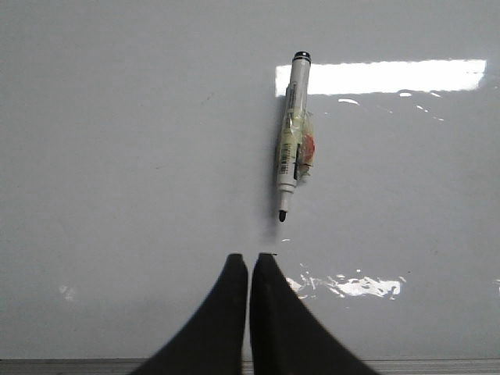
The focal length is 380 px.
Input: Do you know how wide the marker at <291, 137> is (cm)? Reply in plain English.
Output: To grasp the marker at <291, 137>, the gripper must open about 1.6 centimetres.
Input: longest dimension the marker at <291, 137>
Answer in cm. Reply in plain English.
Output: The span of the marker at <291, 137> along its longest direction is 13.6 centimetres.
Input: What's the distance from my viewpoint to the marker at <291, 137> (cm)? Reply in plain English.
Output: The estimated depth of the marker at <291, 137> from the camera is 28.5 centimetres.
